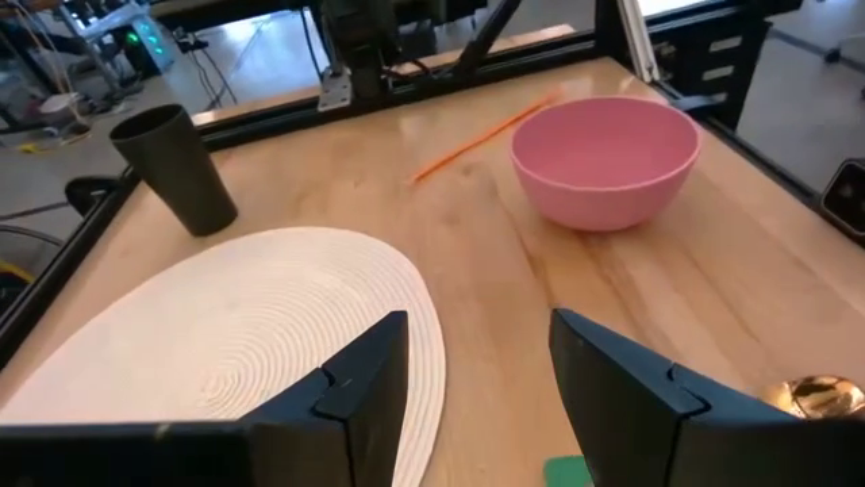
Which way must you shift to be aligned with the gold spoon: left or right?
=> Right.
Give the along-axis distance from the fingertip plane to the gold spoon.
=> 10.7 centimetres.
How much up-down offset separates the gold spoon from the TCP's approach line in the tool frame?
=> 10.7 centimetres down.
